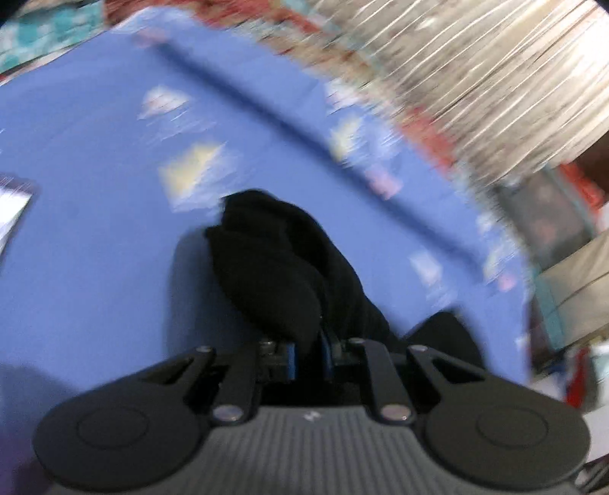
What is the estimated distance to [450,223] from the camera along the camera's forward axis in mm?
641

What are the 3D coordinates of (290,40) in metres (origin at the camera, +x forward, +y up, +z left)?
(0.522, 0.532, 0.050)

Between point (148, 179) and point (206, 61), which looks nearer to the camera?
point (148, 179)

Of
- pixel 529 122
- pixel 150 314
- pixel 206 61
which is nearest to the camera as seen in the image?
pixel 150 314

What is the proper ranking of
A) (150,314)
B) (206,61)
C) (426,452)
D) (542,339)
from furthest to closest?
(542,339) → (206,61) → (150,314) → (426,452)

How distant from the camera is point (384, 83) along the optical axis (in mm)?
776

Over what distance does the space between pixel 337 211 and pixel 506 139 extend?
1210 millimetres

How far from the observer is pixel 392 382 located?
7.2cm

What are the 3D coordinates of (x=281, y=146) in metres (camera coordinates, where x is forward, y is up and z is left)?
(0.469, 0.207, 0.055)

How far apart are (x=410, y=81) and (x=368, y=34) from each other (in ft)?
0.927

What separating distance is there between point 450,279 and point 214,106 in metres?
0.620

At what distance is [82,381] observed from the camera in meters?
0.146

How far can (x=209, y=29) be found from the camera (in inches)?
16.84

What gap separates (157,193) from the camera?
0.873ft

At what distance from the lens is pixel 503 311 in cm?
73.1

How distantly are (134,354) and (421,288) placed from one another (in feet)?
1.584

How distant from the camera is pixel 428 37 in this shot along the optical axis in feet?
2.750

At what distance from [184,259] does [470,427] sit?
26.3 cm

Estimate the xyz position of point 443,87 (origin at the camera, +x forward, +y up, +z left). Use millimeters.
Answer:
(994, 790, -588)

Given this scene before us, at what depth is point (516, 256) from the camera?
0.808 meters

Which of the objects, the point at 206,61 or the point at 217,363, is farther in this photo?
the point at 206,61

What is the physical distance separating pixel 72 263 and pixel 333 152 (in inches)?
18.05

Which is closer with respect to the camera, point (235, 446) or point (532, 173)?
point (235, 446)
